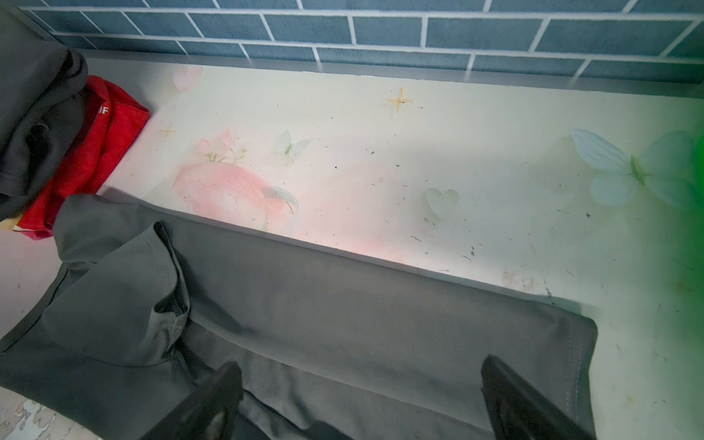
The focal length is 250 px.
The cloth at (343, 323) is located 15.2 centimeters from the end effector's fingertips.
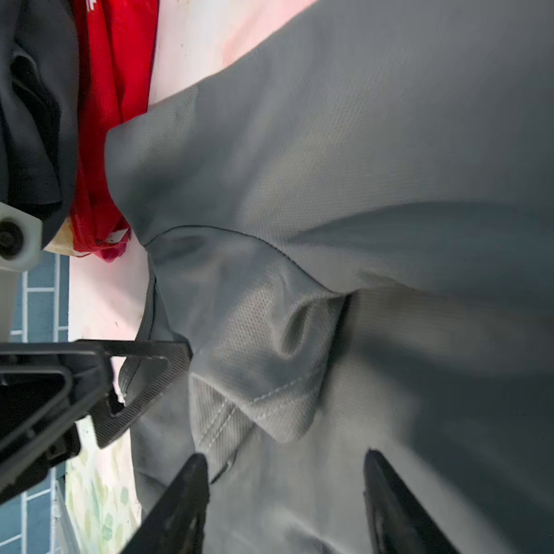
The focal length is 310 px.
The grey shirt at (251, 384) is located 3.5 centimeters from the end effector's fingertips.
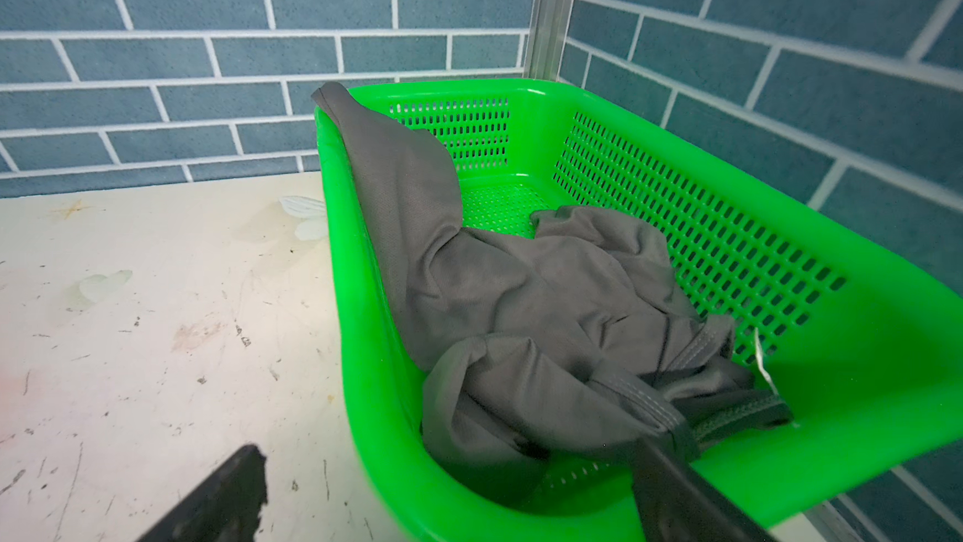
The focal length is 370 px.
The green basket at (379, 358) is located 4.3 centimeters from the end effector's fingertips.
